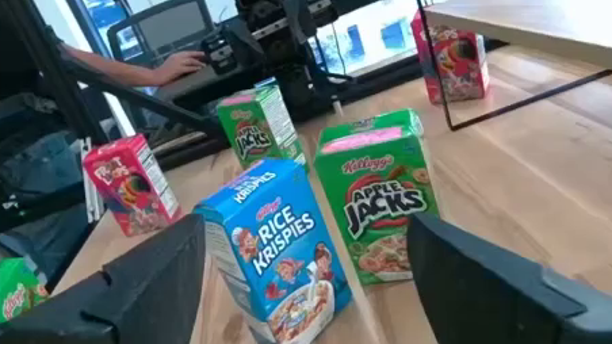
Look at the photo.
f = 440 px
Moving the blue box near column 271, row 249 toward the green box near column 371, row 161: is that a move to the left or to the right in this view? Right
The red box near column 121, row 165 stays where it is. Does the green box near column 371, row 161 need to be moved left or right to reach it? Left
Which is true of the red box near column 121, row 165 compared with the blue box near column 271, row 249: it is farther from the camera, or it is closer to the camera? Farther
